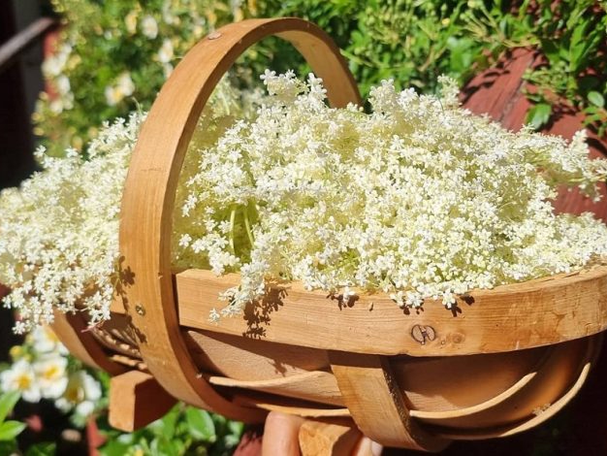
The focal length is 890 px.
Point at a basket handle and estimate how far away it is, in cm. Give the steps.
Location: (164, 183)
Endpoints: (149, 370), (248, 20)
Apparent span = sqrt((248 - 149)**2 + (370 - 20)**2) = 364 px
Physical span ~ 17.6 cm
Depth = focal length * physical span / apparent span = 890 * 17.6 / 364 = 43.0 cm
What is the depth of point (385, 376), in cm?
41.6
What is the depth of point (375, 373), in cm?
41.4
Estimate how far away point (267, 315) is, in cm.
42.3
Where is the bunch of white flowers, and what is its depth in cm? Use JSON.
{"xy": [312, 203], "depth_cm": 44.8}
